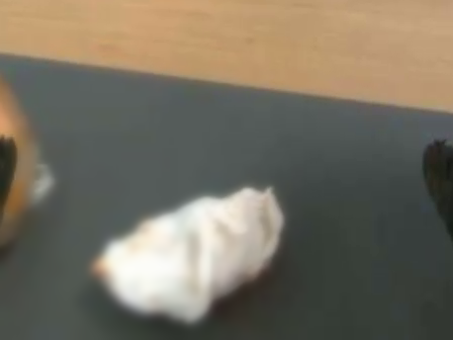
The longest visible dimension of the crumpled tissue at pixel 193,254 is 7.8 cm.
